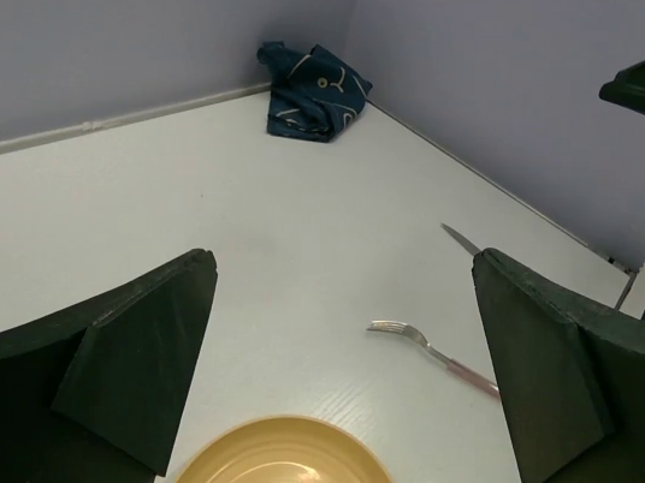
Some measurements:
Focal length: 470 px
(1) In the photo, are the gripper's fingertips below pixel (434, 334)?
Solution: No.
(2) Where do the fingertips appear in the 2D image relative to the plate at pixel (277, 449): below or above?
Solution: In the 2D image, the fingertips are above the plate at pixel (277, 449).
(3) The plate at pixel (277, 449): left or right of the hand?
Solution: Looks like left.
